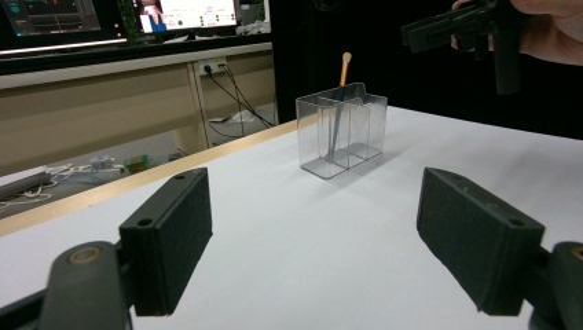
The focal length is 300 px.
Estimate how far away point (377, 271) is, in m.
0.255
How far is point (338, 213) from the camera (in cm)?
33.2
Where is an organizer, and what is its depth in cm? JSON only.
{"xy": [341, 113], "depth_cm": 37.1}
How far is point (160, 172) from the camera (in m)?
0.492
